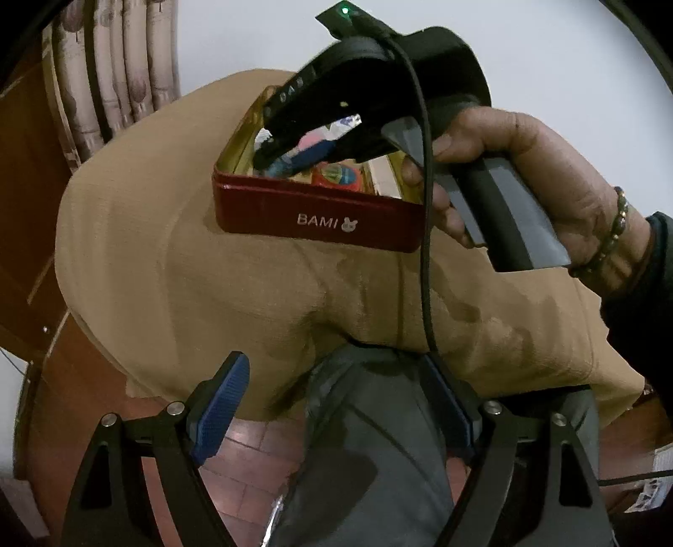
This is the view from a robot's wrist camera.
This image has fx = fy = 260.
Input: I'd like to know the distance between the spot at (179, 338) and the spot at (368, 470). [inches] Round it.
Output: 7 inches
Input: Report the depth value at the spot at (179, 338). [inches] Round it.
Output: 8 inches
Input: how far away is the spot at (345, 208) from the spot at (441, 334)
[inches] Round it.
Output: 5 inches
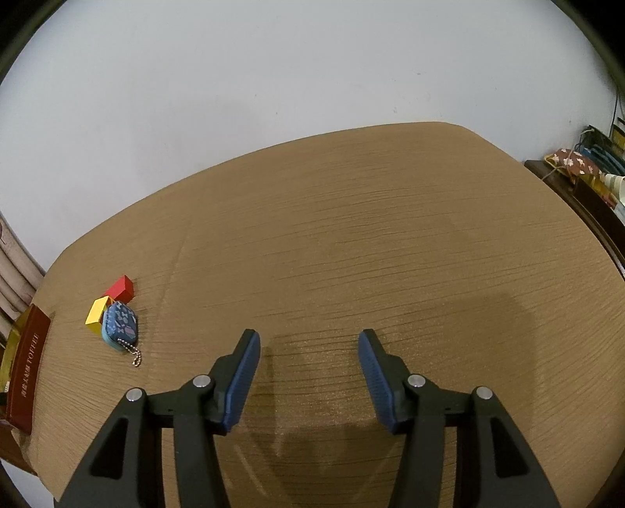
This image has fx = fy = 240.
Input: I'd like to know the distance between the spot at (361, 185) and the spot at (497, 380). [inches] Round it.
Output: 9 inches
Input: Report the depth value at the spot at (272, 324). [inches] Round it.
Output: 7 inches
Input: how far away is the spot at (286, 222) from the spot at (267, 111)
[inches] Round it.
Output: 12 inches
